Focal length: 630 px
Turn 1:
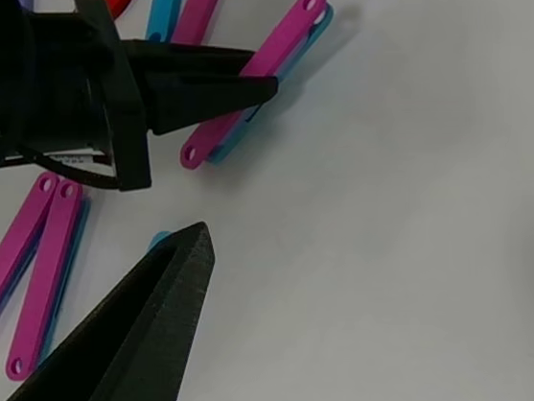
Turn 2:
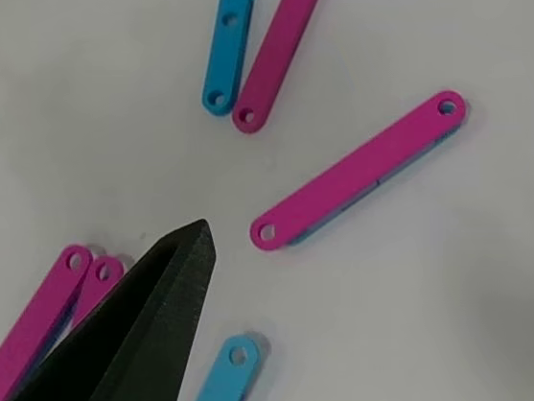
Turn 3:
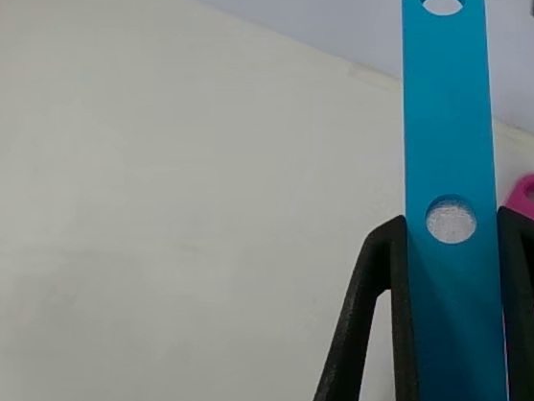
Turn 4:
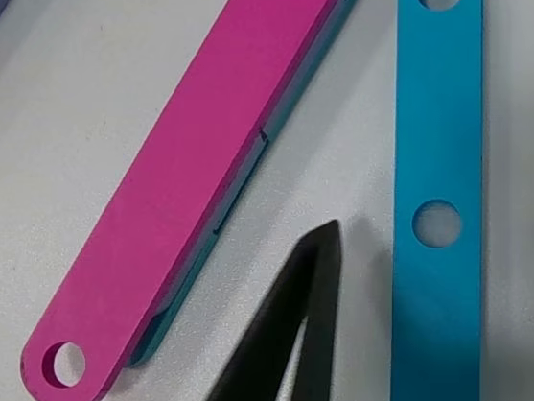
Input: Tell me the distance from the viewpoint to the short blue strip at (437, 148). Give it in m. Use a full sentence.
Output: From the viewpoint of this photo, the short blue strip at (437, 148) is 0.127 metres away.
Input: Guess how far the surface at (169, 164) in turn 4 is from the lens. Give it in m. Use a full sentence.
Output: The picture puts the surface at (169, 164) in turn 4 at a depth of 0.140 metres.
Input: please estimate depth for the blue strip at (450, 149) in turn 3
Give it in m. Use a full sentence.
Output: The depth of the blue strip at (450, 149) in turn 3 is 0.152 metres.
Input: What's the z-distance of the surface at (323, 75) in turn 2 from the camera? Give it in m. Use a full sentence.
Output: The distance from the camera to the surface at (323, 75) in turn 2 is 0.361 metres.
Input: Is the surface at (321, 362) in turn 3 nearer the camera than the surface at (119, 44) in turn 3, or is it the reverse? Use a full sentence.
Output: Of the surface at (321, 362) in turn 3 and the surface at (119, 44) in turn 3, nearest the camera position is the surface at (321, 362) in turn 3.
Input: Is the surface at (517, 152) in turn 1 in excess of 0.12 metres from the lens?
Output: Yes.
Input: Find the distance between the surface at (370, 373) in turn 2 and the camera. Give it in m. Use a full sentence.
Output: The z-distance from the camera to the surface at (370, 373) in turn 2 is 0.297 metres.
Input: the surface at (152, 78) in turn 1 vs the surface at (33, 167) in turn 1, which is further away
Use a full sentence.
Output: Of the surface at (152, 78) in turn 1 and the surface at (33, 167) in turn 1, the more distant from the viewpoint is the surface at (33, 167) in turn 1.
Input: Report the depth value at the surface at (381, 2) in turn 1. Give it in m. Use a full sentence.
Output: The camera sees the surface at (381, 2) in turn 1 at a depth of 0.374 metres.
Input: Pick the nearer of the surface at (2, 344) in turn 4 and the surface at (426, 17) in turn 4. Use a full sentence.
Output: Of the surface at (2, 344) in turn 4 and the surface at (426, 17) in turn 4, the shallower in depth is the surface at (426, 17) in turn 4.
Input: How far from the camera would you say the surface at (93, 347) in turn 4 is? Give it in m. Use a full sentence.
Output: The surface at (93, 347) in turn 4 sits 0.136 metres from the camera.
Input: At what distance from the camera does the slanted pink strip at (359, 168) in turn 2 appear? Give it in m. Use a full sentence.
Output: The depth of the slanted pink strip at (359, 168) in turn 2 is 0.319 metres.
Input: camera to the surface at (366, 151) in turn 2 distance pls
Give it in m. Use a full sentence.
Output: Seen from the camera, the surface at (366, 151) in turn 2 lies at a depth of 0.321 metres.
